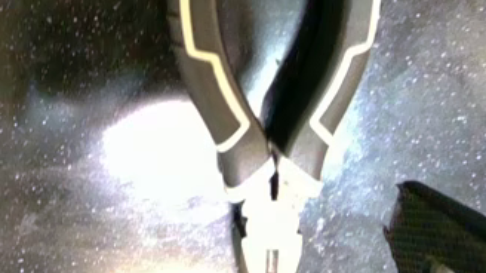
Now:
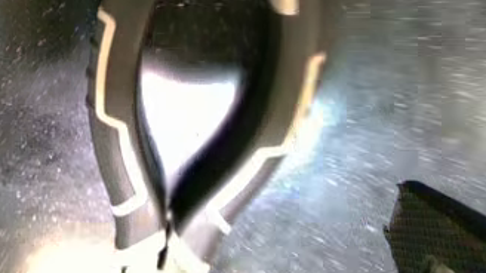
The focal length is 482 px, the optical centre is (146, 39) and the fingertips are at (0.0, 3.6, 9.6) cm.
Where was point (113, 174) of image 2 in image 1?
[213, 109]
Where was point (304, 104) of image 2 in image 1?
out of view
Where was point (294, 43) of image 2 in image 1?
out of view
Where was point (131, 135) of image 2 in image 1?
[224, 66]
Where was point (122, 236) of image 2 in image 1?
[231, 173]
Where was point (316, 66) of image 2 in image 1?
out of view
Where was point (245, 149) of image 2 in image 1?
[332, 54]
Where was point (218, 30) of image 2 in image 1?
out of view
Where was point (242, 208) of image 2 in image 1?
[342, 113]
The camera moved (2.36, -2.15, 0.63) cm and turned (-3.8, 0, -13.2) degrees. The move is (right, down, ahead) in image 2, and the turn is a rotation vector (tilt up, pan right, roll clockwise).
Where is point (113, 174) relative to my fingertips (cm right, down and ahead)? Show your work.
Match in image 1: (213, 109)
Lens distortion: small
With the camera's turn undone = (213, 109) rotated by (3.8, 0, 13.2) degrees = (198, 90)
Disparity in x = 198 - 113 = 85 px
Pixels from centre = 198 - 146 = 52 px
Depth = (focal length × move right - pixels from centre × move ahead) / disparity = (482 × 2.36 - 52 × 0.63) / 85 = (1137.52 - 32.76) / 85 = 1104.76 / 85 = 13.0 cm
Right of the camera = (x - centre x) × depth / focal length = (113 - 146) × 13.0 / 482 = -0.9 cm
Down from the camera = (y - centre y) × depth / focal length = (174 - 39) × 13.0 / 482 = 3.6 cm
Offset = (right, down, depth) - fingertips = (-0.9, 3.6, 13.0) - (0.0, 3.6, 9.6) = (-0.9, 0.0, 3.4) cm
Between the fingers? no
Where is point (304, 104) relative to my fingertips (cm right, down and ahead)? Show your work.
Match in image 1: out of view, so can't triangulate
Estimated depth ≈ 11.9 cm
Right of the camera = (x - centre x) × depth / focal length = (304 - 146) × 11.9 / 482 = 3.9 cm
Down from the camera = (y - centre y) × depth / focal length = (104 - 39) × 11.9 / 482 = 1.6 cm
Offset = (right, down, depth) - fingertips = (3.9, 1.6, 11.9) - (0.0, 3.6, 9.6) = (3.9, -2.0, 2.3) cm
Between the fingers? no
